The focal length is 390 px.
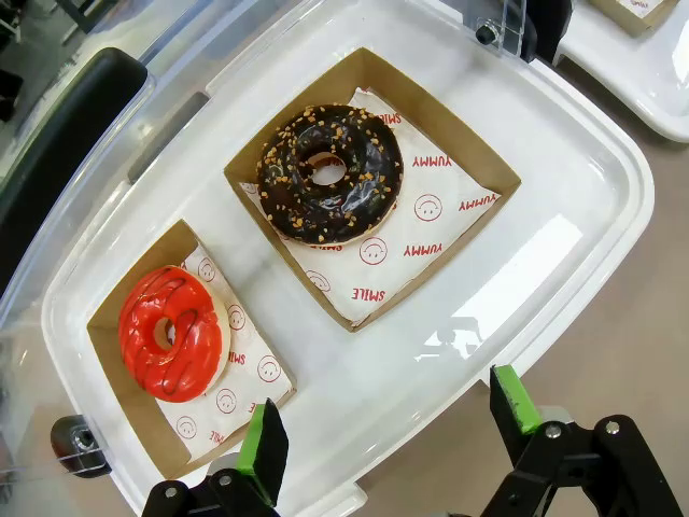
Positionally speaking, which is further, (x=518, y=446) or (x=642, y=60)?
(x=642, y=60)

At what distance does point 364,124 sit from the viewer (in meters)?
0.220

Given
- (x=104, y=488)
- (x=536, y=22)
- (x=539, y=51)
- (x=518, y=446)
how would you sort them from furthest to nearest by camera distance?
(x=104, y=488) > (x=539, y=51) > (x=536, y=22) > (x=518, y=446)

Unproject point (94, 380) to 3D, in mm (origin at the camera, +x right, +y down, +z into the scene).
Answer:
(-206, 97, 266)

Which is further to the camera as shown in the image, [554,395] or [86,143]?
[554,395]

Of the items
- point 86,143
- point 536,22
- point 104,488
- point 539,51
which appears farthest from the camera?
point 104,488

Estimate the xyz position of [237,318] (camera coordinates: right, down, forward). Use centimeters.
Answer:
(-6.9, 3.6, 24.7)

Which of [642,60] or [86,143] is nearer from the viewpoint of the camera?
[86,143]

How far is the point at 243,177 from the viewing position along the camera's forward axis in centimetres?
24.8

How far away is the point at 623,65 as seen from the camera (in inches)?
8.62

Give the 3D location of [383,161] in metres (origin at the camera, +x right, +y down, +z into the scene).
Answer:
(0.023, -0.059, 0.220)

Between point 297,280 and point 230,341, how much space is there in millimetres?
61

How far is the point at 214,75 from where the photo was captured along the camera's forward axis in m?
0.282

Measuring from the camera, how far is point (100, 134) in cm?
7.4

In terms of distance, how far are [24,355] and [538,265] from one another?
1.568 feet

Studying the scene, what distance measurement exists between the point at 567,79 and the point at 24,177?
319 mm

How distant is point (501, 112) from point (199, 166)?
0.224 meters

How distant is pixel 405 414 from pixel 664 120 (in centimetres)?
27.7

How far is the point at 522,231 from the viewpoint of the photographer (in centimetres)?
22.6

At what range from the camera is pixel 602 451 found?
7.4 cm

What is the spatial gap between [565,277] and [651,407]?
0.119 meters

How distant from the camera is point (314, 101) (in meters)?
0.247

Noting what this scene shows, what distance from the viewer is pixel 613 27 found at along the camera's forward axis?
22.5cm
